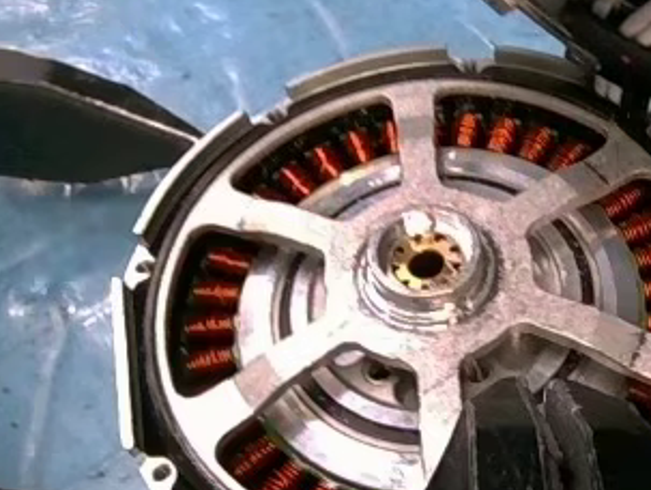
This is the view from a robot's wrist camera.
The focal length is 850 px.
<question>how far is it the surface at (331, 263) to the surface at (177, 295)
Use cm.</question>
<answer>~2.4cm</answer>
<question>what depth is the surface at (338, 351) at
Use cm.</question>
<answer>~12.1cm</answer>
<question>Please report the distance between the lens and the surface at (177, 295). Use cm.</question>
<answer>~13.2cm</answer>
<question>i need the depth for the surface at (41, 78)
Use cm.</question>
<answer>~17.3cm</answer>
<question>Say the depth of the surface at (529, 269). Use cm.</question>
<answer>~12.0cm</answer>
